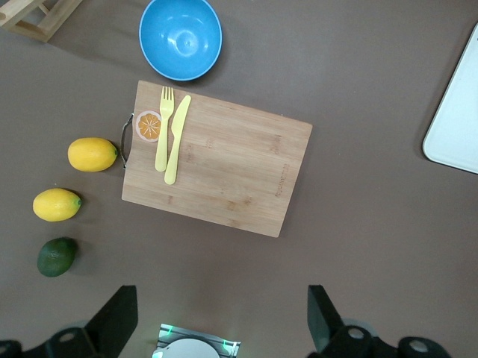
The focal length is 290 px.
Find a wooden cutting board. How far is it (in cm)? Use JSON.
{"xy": [241, 153], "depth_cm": 55.4}
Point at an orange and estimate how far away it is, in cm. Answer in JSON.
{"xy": [148, 121], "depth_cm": 53.9}
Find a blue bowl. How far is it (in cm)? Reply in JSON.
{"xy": [180, 30], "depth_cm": 49.8}
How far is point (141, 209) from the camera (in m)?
0.597
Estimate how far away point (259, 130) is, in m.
0.541
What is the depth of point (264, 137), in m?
0.545
